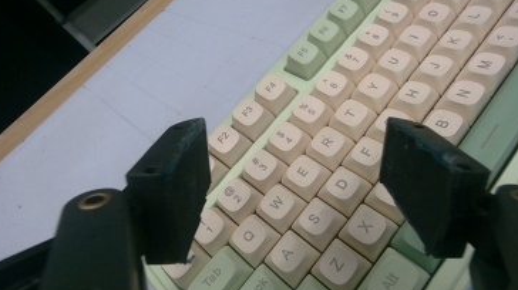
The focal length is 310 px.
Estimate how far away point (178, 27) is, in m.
0.312
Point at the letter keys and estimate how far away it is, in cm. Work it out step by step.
Pixel: (302, 178)
Edge pixels: (294, 191), (316, 162)
Apparent size = √((316 − 294)² + (191 − 162)²) = 36 px
Actual size ≈ 1.7 cm
Distance from the camera = focal length × actual size / apparent size = 310 × 1.7 / 36 = 14.6 cm
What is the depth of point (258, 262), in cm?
13.3
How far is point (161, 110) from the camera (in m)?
0.254
